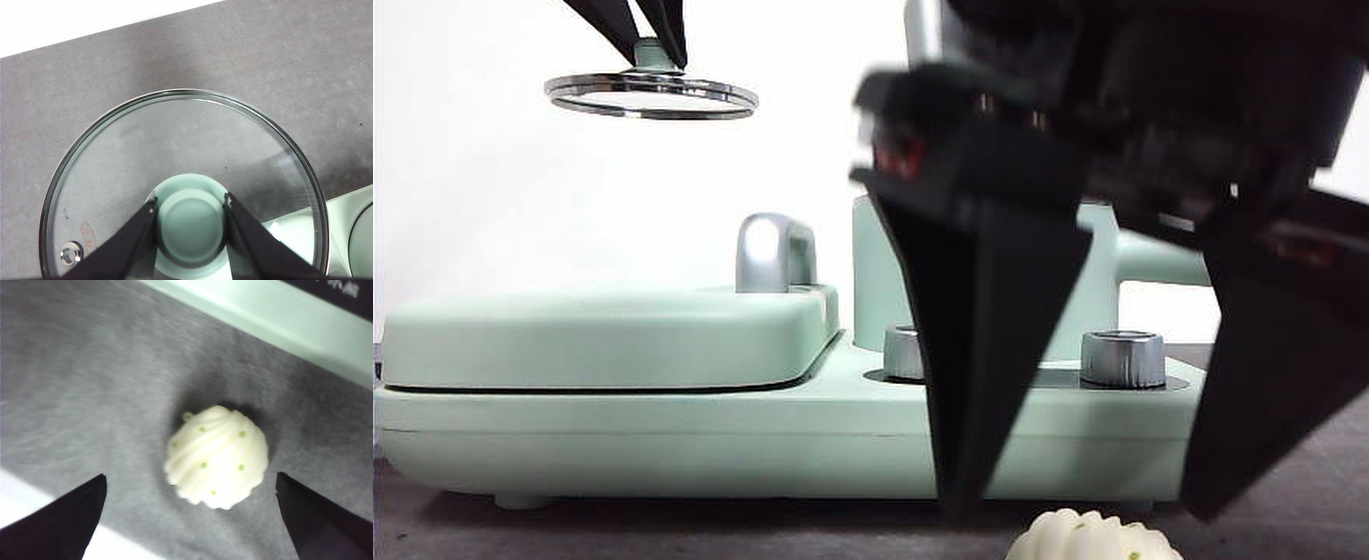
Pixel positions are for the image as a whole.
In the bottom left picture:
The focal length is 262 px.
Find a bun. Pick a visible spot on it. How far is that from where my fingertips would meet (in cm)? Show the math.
Where the fingertips would meet: at (193, 482), depth ≈ 12.3 cm
Bun: at (217, 455), depth ≈ 13.5 cm
Forward = object depth − fingertip depth = 13.5 − 12.3 = 1.2 cm
Right of the fingertips ≈ 1.3 cm
Down from the fingertips ≈ -1.1 cm
Straight-line distance = √(forward² + right² + down²) = √(1.2² + 1.3² + (-1.1)²) = 2.1 cm
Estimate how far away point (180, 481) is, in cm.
14.3
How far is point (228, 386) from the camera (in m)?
0.156
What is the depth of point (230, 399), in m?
0.156
